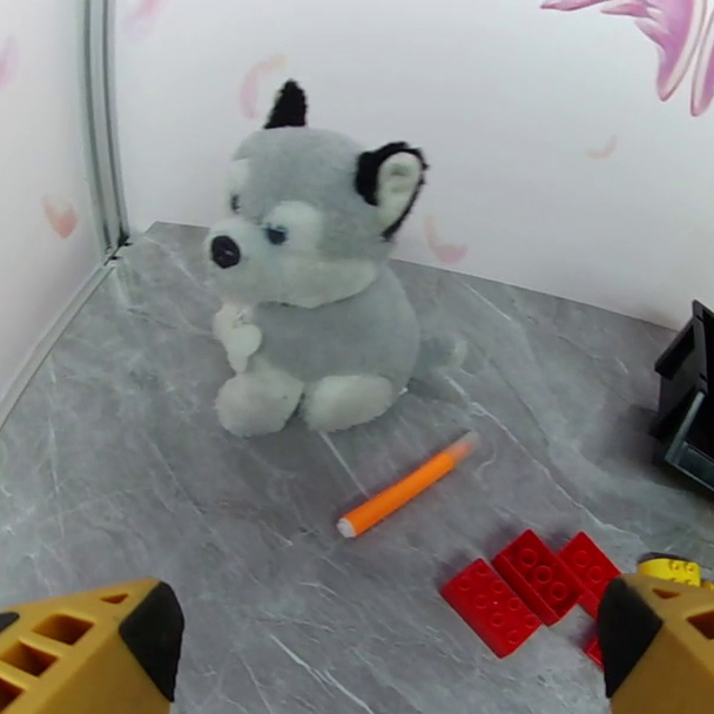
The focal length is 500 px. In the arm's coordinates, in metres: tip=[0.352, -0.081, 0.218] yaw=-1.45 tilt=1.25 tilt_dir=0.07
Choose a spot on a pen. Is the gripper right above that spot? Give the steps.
Pen: pixel (406, 489)
Where the gripper would land: (333, 696)
Offset right in the image: about 0.043 m
Offset up in the image: about 0.148 m
Image right, in the arm's axes = (cos(yaw), sin(yaw)) = (cos(-1.45), sin(-1.45)) = (0.121, -0.993)
Image up, in the arm's axes = (-sin(yaw), cos(yaw)) = (0.993, 0.121)
Move = offset right * image right + offset up * image up = 0.043 * (0.121, -0.993) + 0.148 * (0.993, 0.121) = (0.152, -0.025) m
Target = tip + move = (0.352, -0.081) + (0.152, -0.025) = (0.504, -0.106) m
Distance to move = sqrt(0.152^2 + (-0.025)^2) = 0.154 m
Lined up (within 0.02 m)? 0.154 >= 0.02, so no
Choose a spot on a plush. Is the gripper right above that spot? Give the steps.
Plush: pixel (312, 294)
Where the gripper would land: (333, 696)
Offset right in the image: about -0.034 m
Offset up in the image: about 0.193 m
Image right, in the arm's axes = (cos(yaw), sin(yaw)) = (cos(-1.45), sin(-1.45)) = (0.121, -0.993)
Image up, in the arm's axes = (-sin(yaw), cos(yaw)) = (0.993, 0.121)
Move = offset right * image right + offset up * image up = -0.034 * (0.121, -0.993) + 0.193 * (0.993, 0.121) = (0.188, 0.057) m
Target = tip + move = (0.352, -0.081) + (0.188, 0.057) = (0.540, -0.024) m
Distance to move = sqrt(0.188^2 + 0.057^2) = 0.196 m
Lined up (within 0.02 m)? 0.196 >= 0.02, so no
